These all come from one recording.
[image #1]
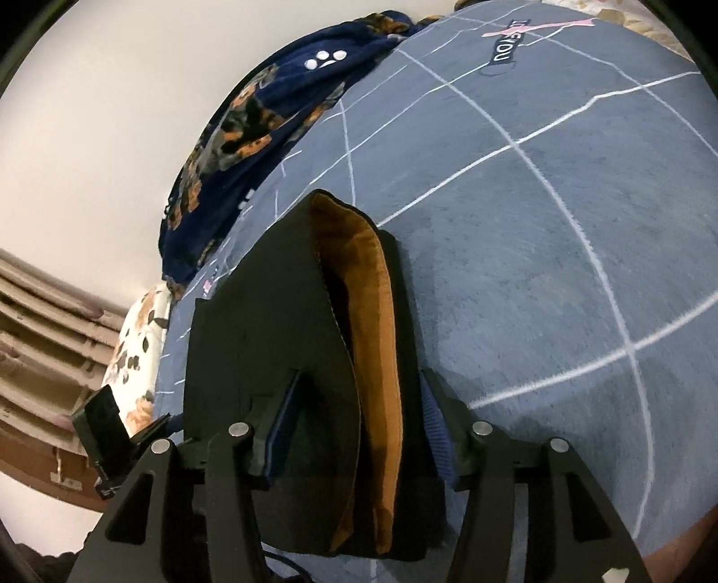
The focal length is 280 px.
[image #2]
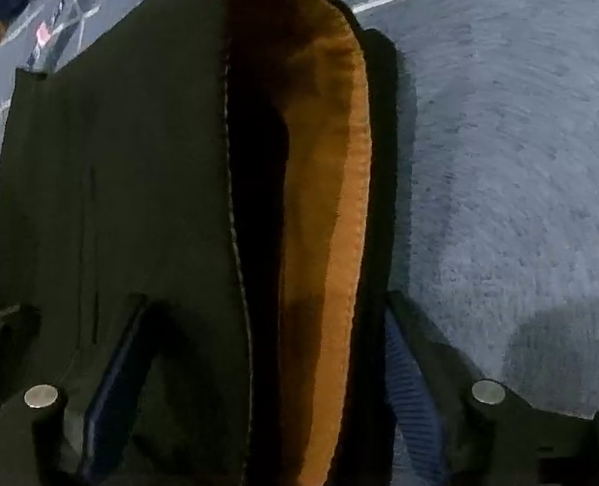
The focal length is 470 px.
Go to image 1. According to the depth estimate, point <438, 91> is nineteen centimetres from the camera.
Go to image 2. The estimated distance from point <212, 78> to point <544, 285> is nine centimetres.
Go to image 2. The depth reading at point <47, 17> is forty-two centimetres.
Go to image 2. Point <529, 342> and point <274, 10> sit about ten centimetres from each other.
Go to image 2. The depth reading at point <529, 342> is ten centimetres.
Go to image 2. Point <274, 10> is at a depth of eleven centimetres.
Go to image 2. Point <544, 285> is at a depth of ten centimetres.
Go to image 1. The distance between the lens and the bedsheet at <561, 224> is ten centimetres.
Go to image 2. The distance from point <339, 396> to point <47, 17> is fifty-one centimetres.
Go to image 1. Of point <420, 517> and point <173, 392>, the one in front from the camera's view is point <420, 517>.
